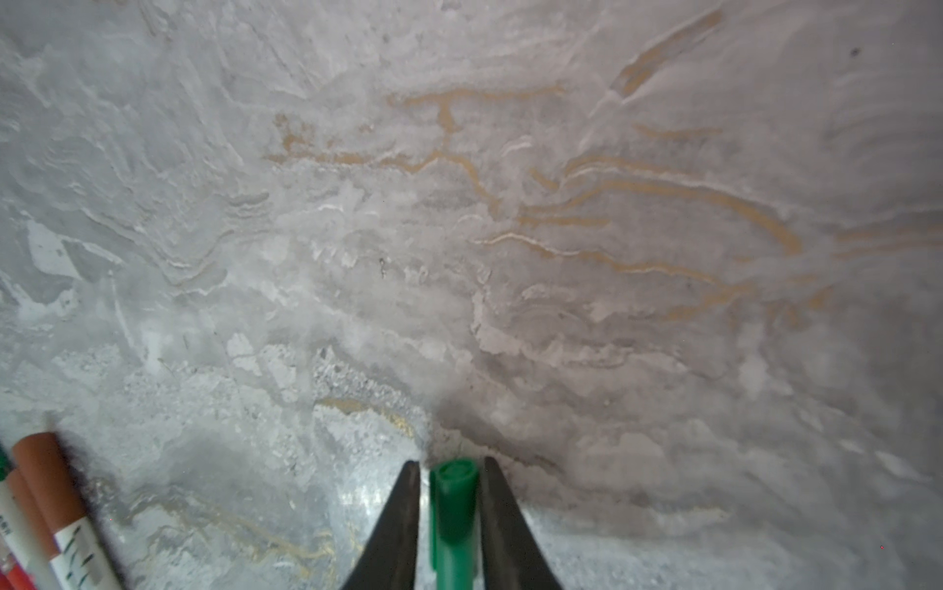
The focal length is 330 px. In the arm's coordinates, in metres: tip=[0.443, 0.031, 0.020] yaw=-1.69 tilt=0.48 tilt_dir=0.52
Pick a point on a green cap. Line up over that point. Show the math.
Green cap: at (453, 478)
Where the gripper would land: (444, 477)
Gap right in the picture ~ 0.006 m
Gap up in the picture ~ 0.007 m
Picture right, in the arm's axes = (cos(yaw), sin(yaw)) = (cos(-1.69), sin(-1.69)) = (-0.119, -0.993)
Picture up, in the arm's axes = (-sin(yaw), cos(yaw)) = (0.993, -0.119)
Move = gap right * picture right + gap up * picture up = 0.006 * (-0.119, -0.993) + 0.007 * (0.993, -0.119) = (0.006, -0.007) m
Goal = tip + move = (0.443, 0.031) + (0.006, -0.007) = (0.449, 0.024) m
Length of the move = sqrt(0.006**2 + (-0.007)**2) = 0.009 m
Already lined up (within 0.02 m)? 0.009 < 0.02, so yes
